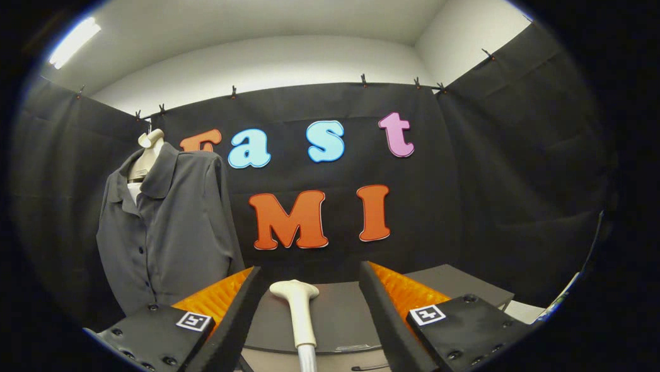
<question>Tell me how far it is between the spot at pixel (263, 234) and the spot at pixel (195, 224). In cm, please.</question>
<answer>70.4cm</answer>
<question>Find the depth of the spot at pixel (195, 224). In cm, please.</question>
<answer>33.7cm</answer>
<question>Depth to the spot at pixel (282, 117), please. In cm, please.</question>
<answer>110.8cm</answer>
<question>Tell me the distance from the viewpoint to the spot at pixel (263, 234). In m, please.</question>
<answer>1.006m</answer>
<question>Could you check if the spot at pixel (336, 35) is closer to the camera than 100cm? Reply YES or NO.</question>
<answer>NO</answer>
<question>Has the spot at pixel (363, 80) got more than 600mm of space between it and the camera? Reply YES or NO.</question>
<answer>YES</answer>
